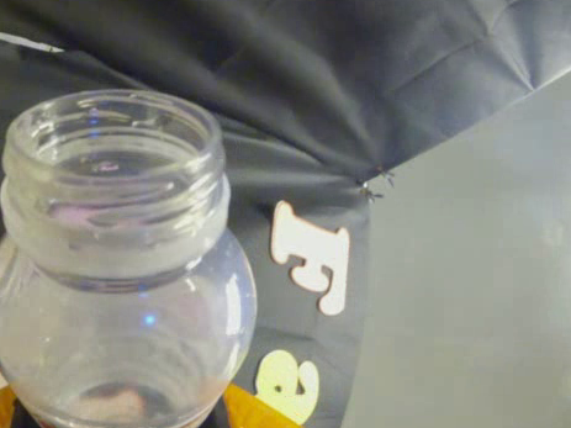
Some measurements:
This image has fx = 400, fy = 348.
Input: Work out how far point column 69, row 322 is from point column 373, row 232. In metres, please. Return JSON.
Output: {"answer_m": 1.453}
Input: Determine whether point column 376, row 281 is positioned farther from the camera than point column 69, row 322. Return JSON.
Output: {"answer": true}
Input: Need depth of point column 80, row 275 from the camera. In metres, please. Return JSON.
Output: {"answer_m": 0.061}
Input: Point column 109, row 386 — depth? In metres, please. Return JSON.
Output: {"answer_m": 0.070}
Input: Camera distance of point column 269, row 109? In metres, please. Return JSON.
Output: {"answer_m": 1.084}
